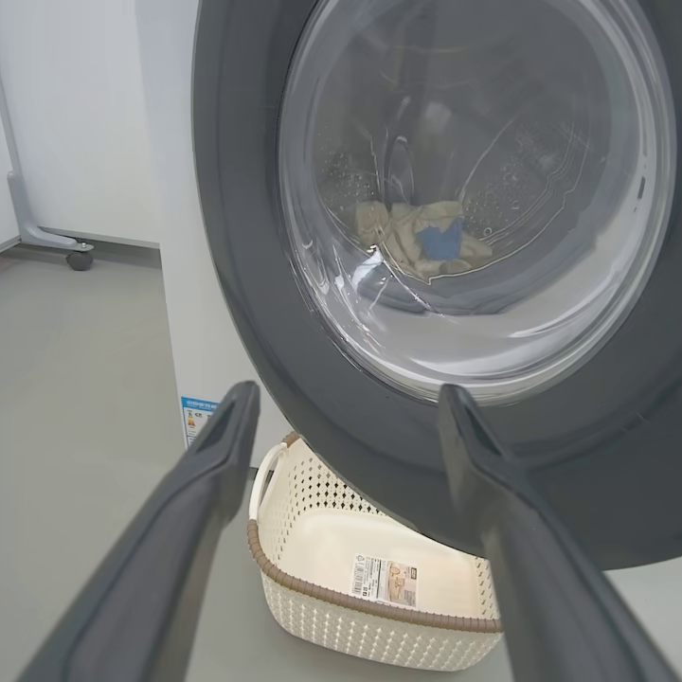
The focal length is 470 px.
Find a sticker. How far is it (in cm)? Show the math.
Location: (383, 579)
Edge pixels: (353, 574), (417, 587)
Span in the image = √((417 - 353)² + (587 - 574)²) = 65 px
Actual span ≈ 7.8 cm
Distance from the camera = focal length · actual span / span in the image = 470 · 7.8 / 65 = 56.4 cm
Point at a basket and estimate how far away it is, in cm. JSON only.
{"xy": [336, 552], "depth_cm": 58.5}
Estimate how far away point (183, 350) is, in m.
0.571
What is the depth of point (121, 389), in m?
0.831
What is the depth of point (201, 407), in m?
0.615
